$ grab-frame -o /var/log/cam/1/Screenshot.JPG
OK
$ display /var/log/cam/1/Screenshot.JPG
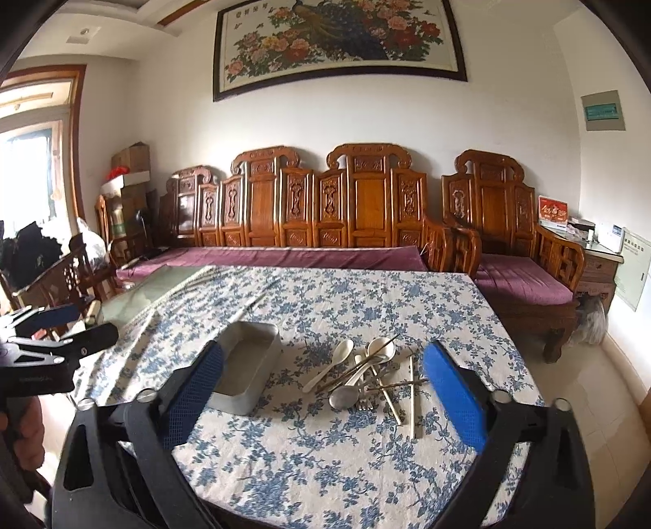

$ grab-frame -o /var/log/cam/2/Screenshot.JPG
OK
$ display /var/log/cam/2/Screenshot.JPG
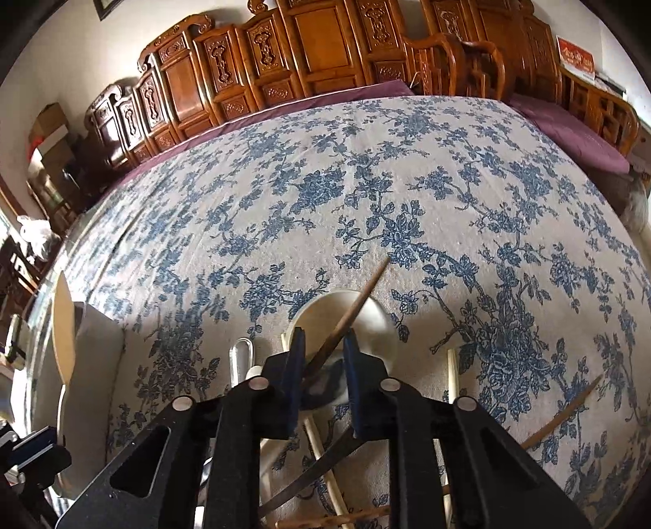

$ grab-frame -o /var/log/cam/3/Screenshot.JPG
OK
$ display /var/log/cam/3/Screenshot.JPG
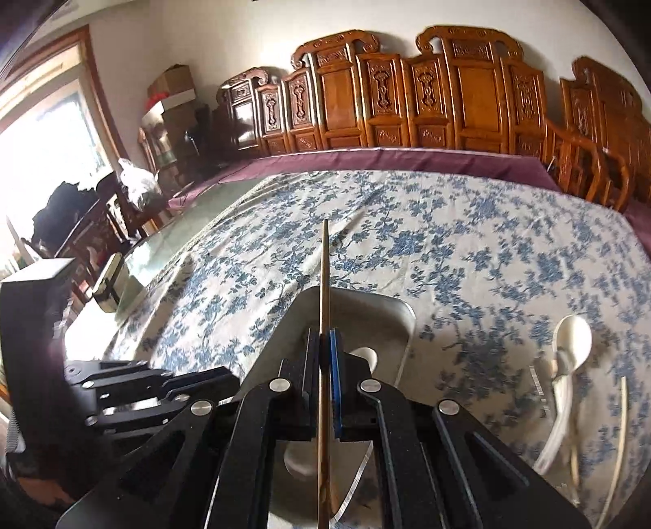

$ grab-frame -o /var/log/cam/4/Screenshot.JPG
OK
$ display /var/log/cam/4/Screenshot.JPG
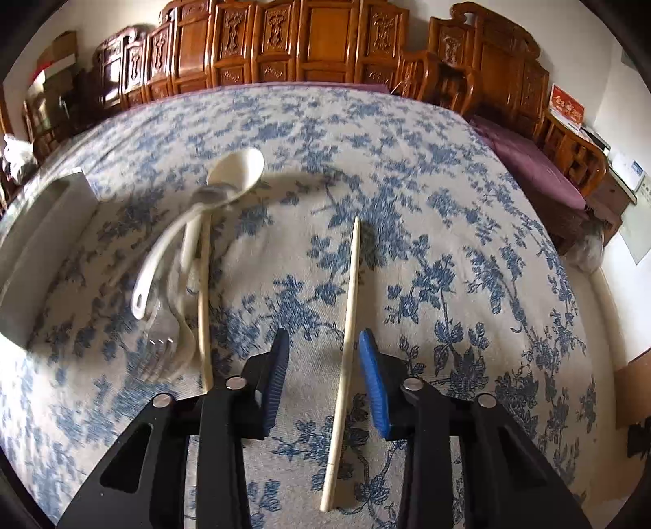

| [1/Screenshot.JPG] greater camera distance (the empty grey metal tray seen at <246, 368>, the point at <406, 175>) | the point at <406, 175> |
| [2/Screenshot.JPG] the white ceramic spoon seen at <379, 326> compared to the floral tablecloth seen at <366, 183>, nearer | the white ceramic spoon |
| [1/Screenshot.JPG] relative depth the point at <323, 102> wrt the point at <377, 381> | 0.93 m |
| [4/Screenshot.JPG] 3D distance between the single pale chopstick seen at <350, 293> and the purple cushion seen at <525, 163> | 0.81 m |
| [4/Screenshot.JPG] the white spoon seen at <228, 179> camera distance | 0.21 m |
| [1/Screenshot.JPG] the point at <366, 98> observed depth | 1.29 m |
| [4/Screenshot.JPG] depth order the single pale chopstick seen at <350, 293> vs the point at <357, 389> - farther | the single pale chopstick seen at <350, 293> |
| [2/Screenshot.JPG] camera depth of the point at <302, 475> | 0.10 m |
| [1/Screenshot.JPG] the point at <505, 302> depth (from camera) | 0.85 m |
